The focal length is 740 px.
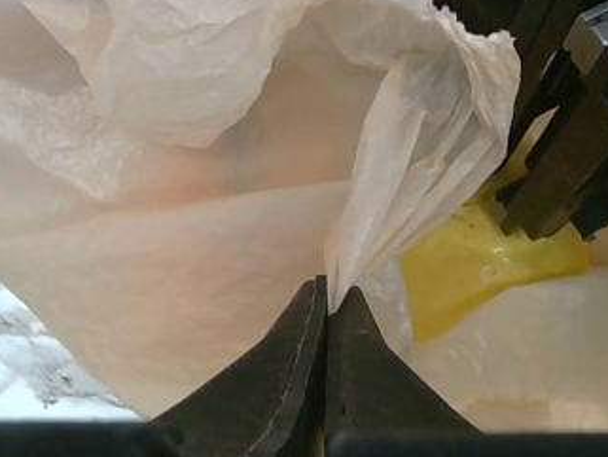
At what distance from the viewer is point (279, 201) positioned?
0.221m

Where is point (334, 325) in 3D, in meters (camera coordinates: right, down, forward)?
(0.005, 0.016, 0.121)

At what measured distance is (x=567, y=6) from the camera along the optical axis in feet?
0.408

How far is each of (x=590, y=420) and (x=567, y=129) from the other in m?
0.146

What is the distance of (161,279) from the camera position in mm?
228

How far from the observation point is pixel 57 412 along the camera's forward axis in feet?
0.869

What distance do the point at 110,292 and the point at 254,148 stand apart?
0.062 metres

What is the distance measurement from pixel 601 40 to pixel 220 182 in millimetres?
133

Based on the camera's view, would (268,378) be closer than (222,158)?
Yes

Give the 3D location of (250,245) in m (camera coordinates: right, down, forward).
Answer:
(-0.015, 0.005, 0.223)

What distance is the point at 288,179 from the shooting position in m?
0.224

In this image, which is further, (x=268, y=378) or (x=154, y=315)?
(x=154, y=315)

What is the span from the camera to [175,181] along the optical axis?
226mm

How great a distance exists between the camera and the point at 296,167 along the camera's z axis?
0.223 meters

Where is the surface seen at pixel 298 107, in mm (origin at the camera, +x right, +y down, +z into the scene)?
(-1, -35, 217)

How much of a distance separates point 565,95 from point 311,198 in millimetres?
91

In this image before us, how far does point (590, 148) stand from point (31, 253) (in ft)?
0.564

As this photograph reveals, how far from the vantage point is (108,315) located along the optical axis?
23.3cm

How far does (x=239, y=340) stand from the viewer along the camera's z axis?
22.9 centimetres
